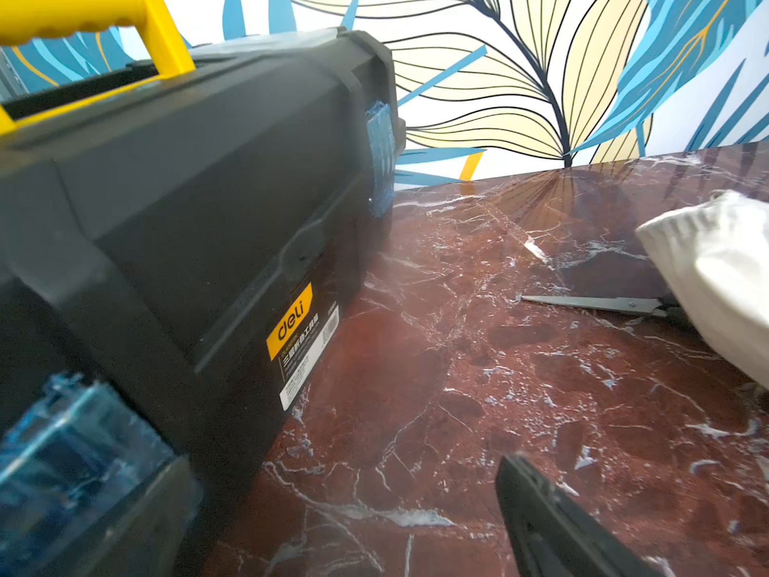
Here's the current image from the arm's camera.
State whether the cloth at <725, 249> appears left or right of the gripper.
right
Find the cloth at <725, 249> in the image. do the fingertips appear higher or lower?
lower
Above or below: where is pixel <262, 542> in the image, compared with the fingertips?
below
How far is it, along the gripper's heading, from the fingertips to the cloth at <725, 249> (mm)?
85 millimetres
